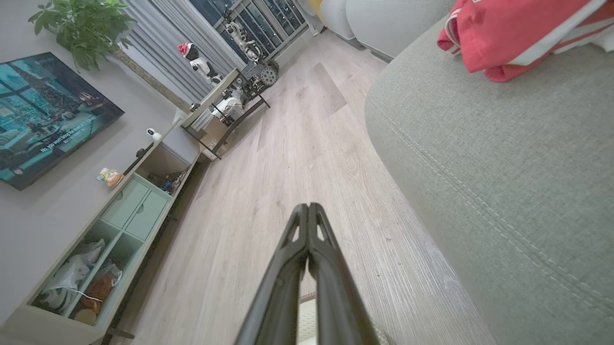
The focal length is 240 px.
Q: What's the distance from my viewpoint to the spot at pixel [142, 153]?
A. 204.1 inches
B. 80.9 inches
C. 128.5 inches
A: B. 80.9 inches
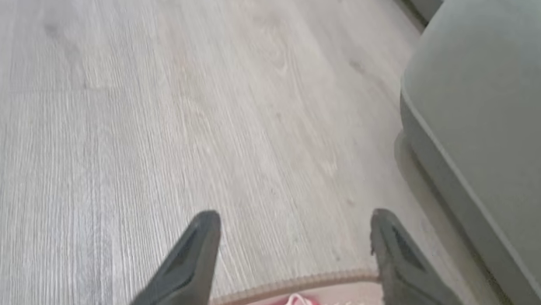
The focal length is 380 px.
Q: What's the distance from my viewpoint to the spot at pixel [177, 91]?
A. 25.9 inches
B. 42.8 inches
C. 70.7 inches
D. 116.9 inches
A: A. 25.9 inches
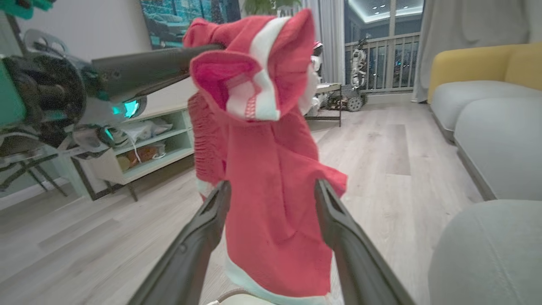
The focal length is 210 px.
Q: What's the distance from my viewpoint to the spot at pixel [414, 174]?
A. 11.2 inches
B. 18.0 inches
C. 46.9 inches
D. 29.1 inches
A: C. 46.9 inches
